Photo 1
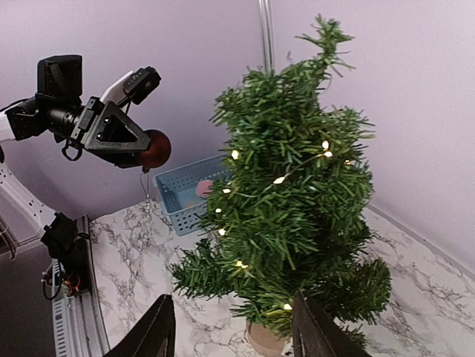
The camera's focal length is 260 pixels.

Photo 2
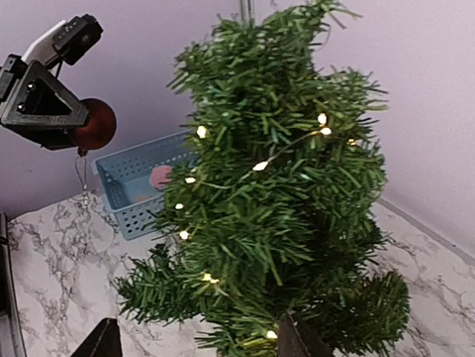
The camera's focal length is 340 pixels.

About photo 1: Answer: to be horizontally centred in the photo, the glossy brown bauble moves right.
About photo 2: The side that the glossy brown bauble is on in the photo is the left.
